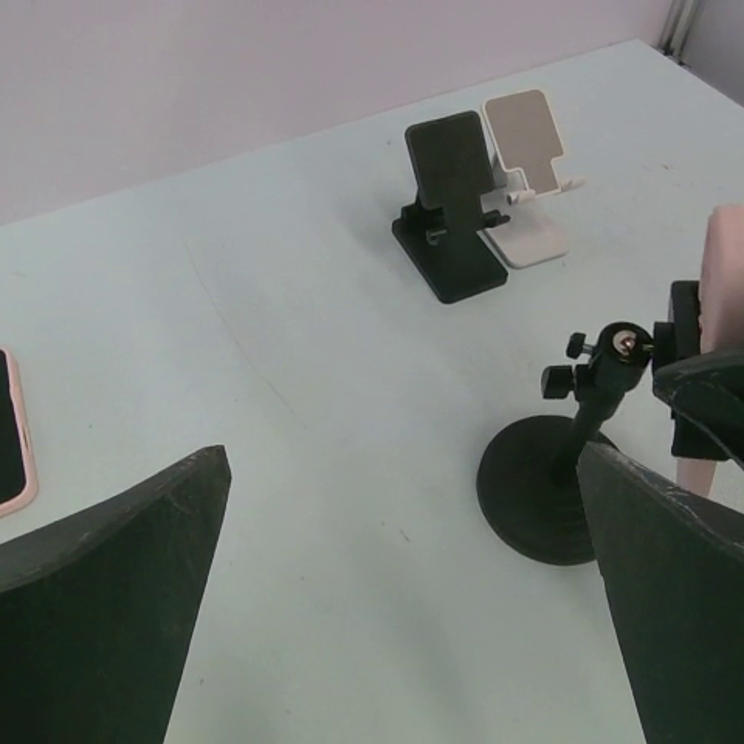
**Starting from the middle of the photo, should the arm slide left or right to touch the pink-cased phone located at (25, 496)?**
left

**Suppose the pink-cased phone stays put and the gripper edges left from the camera's view. Does the gap between them shrink?**
yes

